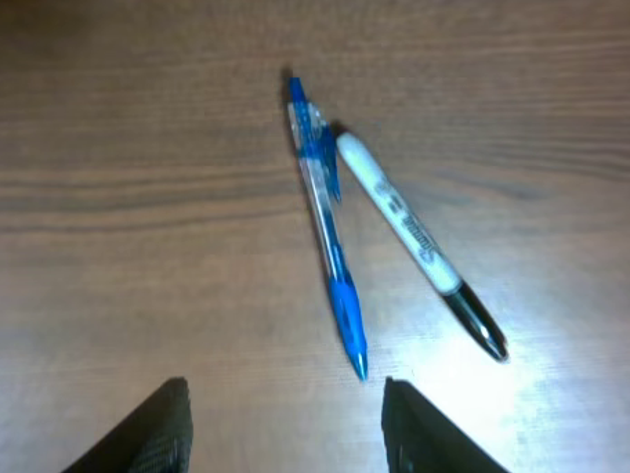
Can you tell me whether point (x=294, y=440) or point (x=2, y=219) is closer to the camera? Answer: point (x=2, y=219)
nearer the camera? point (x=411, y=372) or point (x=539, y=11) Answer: point (x=539, y=11)
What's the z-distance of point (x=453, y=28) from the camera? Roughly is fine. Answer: 0.20 m
